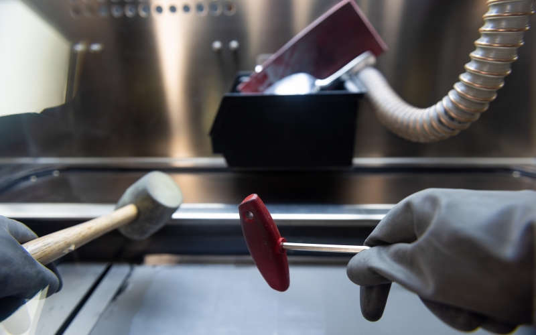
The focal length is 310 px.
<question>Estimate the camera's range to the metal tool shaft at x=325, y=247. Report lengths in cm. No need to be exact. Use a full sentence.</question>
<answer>In camera coordinates, the metal tool shaft at x=325, y=247 has a depth of 30 centimeters.</answer>
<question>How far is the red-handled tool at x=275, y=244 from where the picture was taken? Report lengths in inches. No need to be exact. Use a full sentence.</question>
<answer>The red-handled tool at x=275, y=244 sits 13 inches from the camera.</answer>
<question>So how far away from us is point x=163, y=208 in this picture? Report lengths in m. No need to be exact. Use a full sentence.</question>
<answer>Point x=163, y=208 appears at a camera distance of 0.45 meters.</answer>
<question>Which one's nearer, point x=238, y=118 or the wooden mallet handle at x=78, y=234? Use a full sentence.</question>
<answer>Of point x=238, y=118 and the wooden mallet handle at x=78, y=234, the camera is closer to the wooden mallet handle at x=78, y=234.</answer>
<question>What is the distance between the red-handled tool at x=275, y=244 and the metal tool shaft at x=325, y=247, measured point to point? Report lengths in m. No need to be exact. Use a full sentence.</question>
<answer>The red-handled tool at x=275, y=244 and the metal tool shaft at x=325, y=247 sit about 0.05 meters from each other.</answer>
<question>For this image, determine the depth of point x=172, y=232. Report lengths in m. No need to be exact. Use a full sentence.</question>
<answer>Point x=172, y=232 has a depth from the camera of 0.50 meters.</answer>
